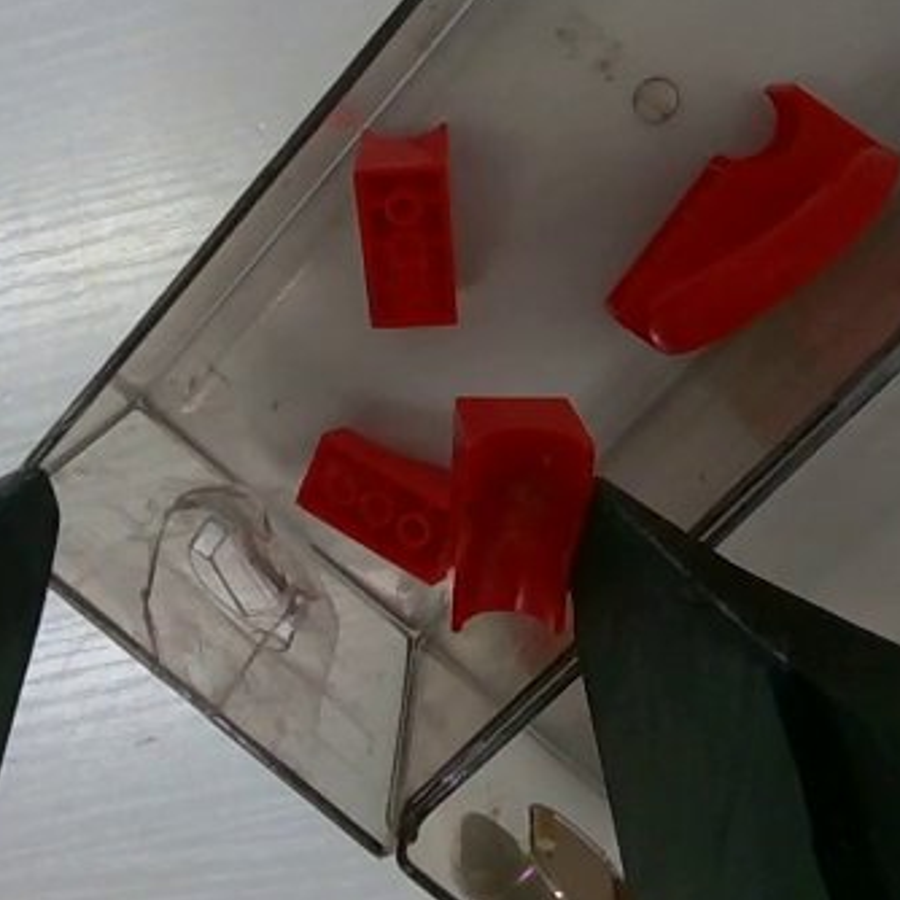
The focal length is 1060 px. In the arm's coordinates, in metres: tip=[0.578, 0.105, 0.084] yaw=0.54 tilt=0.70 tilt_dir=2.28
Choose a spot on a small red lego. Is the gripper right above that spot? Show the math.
Small red lego: pixel (378, 494)
Spot straight below the gripper: (363, 404)
Error right in the image ≈ 0.004 m
Error up in the image ≈ -0.014 m
Image right, in the arm's axes = (cos(yaw), sin(yaw)) = (cos(0.54), sin(0.54)) = (0.858, 0.514)
Image up, in the arm's axes = (-sin(yaw), cos(yaw)) = (-0.514, 0.858)
Move = error right × image right + error up × image up = 0.004 × (0.858, 0.514) + (-0.014) × (-0.514, 0.858) = (0.011, -0.010) m
New position = tip + move = (0.578, 0.105) + (0.011, -0.010) = (0.589, 0.095) m
Distance to move = √(0.011² + (-0.010)²) = 0.015 m
Lined up (within 0.02 m)? 0.015 < 0.02, so yes
